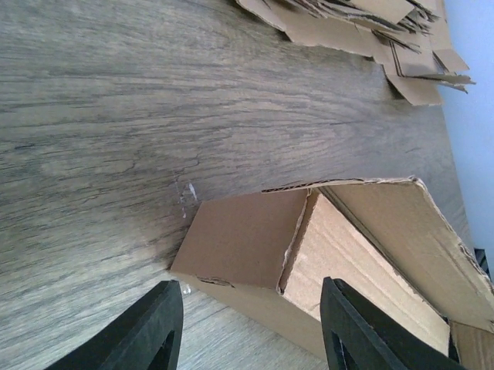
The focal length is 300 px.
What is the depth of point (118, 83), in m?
0.181
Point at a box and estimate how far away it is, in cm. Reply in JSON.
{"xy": [259, 252], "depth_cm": 13.4}
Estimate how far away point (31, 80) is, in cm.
15.2
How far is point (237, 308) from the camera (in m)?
0.200
